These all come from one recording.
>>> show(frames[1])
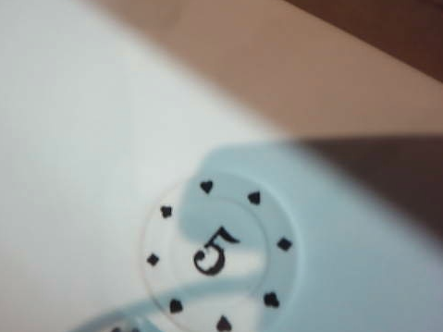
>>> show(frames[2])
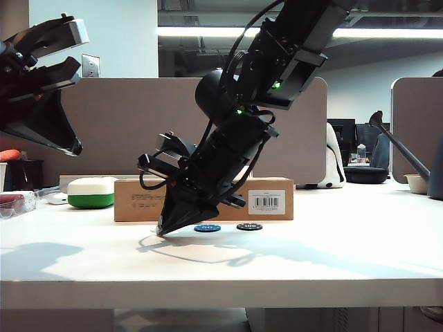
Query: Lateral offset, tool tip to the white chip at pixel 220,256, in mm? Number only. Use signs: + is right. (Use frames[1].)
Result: 22
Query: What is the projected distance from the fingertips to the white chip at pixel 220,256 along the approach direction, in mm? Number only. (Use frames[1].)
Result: 13
